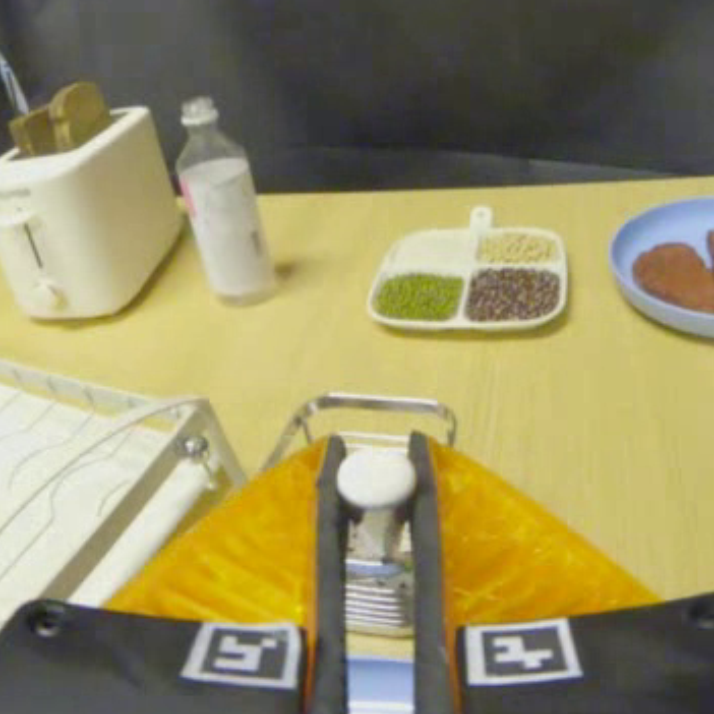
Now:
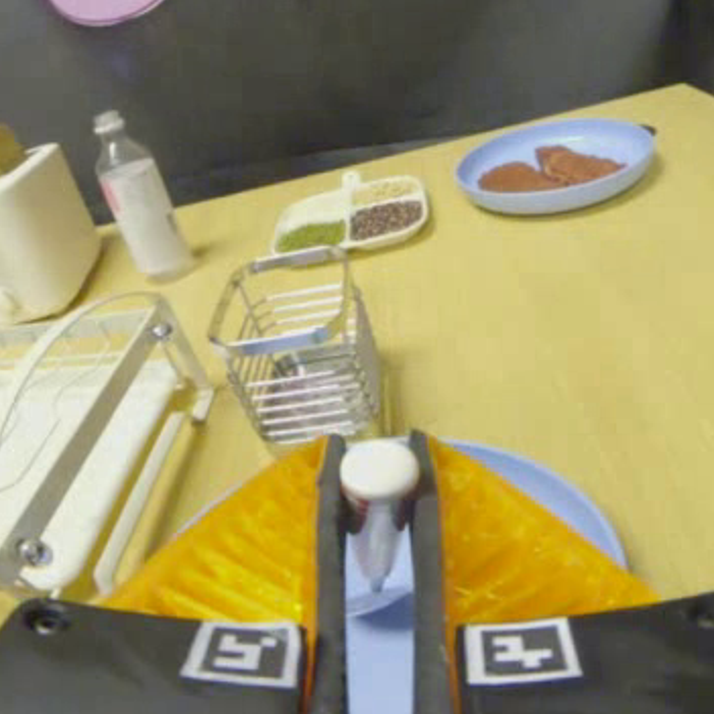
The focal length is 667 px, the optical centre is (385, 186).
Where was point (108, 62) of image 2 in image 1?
[232, 10]
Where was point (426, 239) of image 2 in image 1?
[556, 333]
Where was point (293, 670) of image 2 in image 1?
on the gripper
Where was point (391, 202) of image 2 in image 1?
[524, 267]
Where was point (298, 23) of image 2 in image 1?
[452, 4]
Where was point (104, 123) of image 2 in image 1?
[195, 113]
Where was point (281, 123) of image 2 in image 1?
[415, 116]
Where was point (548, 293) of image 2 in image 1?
[681, 463]
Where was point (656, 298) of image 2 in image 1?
out of view
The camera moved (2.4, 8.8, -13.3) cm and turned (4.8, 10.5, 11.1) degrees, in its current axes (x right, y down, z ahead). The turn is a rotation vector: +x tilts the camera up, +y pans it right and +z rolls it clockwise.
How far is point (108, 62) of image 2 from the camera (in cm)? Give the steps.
Same point in image 1: (232, 10)
Lens distortion: too large to triangulate
Estimated depth ≈ 97.1 cm
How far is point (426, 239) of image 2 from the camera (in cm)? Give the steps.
Same point in image 1: (556, 333)
Lens distortion: too large to triangulate
Estimated depth ≈ 60.0 cm
